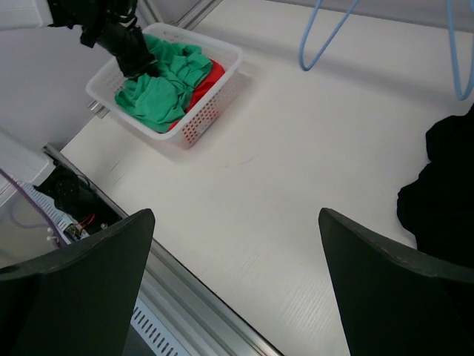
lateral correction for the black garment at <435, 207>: Right.
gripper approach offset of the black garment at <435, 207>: 14.5 centimeters.
